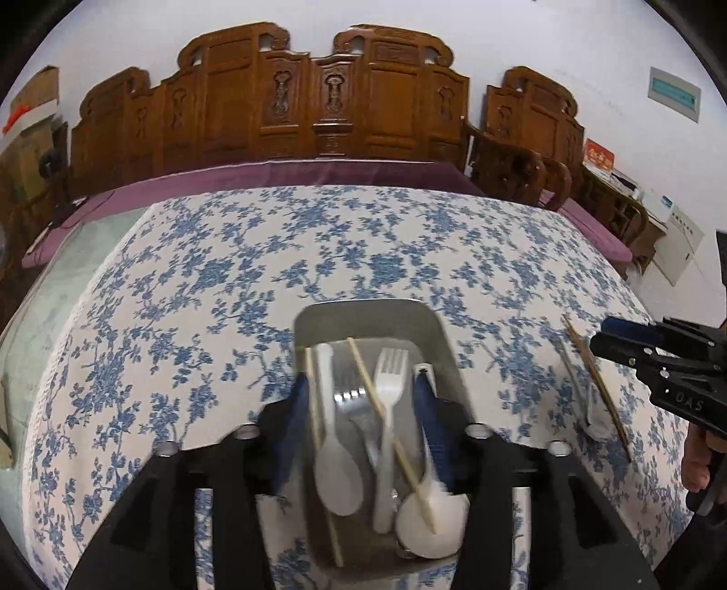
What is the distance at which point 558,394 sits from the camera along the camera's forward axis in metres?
0.243

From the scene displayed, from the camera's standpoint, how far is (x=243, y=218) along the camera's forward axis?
427 mm

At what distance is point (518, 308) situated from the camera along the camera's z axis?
1.085 feet

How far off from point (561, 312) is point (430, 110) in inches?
41.86

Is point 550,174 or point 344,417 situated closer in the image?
point 344,417

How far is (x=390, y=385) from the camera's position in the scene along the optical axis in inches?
8.91

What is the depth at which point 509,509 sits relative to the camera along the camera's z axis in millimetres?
44

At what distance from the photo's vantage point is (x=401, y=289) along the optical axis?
33.4 centimetres

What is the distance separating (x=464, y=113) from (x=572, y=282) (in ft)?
3.329

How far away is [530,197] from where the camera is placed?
0.671 metres

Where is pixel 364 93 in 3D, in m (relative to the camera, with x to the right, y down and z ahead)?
(0.004, -0.888, 0.902)

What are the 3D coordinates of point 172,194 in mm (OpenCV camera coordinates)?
(-671, -402, 757)

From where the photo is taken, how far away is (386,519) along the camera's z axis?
156mm

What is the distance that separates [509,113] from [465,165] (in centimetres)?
41.9

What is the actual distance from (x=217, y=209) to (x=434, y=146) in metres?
0.991

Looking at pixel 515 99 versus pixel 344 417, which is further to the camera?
pixel 515 99

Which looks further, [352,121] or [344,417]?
[352,121]
